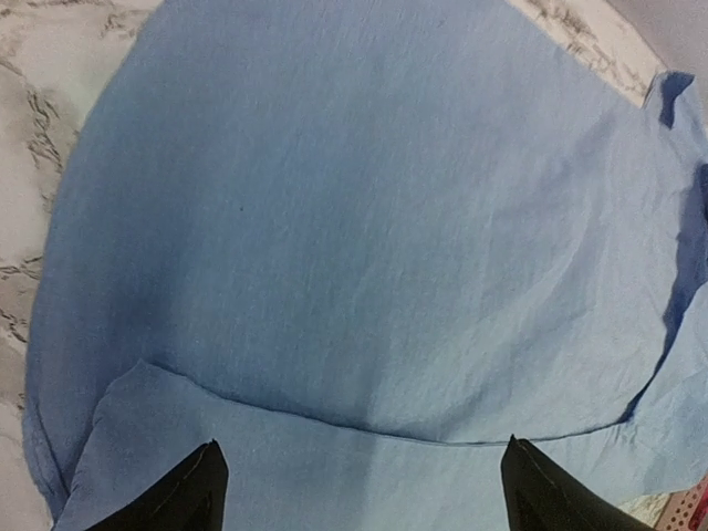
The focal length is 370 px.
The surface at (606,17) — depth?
0.226 metres.
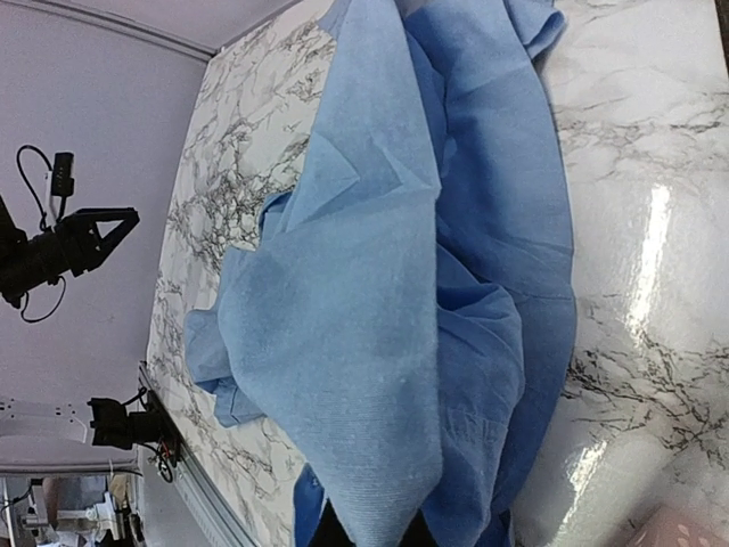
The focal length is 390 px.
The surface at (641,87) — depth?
0.168 metres.
